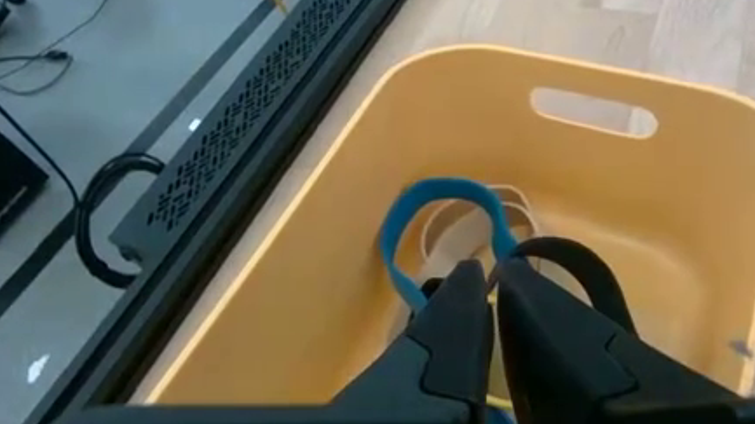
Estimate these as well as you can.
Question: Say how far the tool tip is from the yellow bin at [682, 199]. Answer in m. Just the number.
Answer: 0.131

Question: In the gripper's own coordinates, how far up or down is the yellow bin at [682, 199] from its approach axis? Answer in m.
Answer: 0.024 down

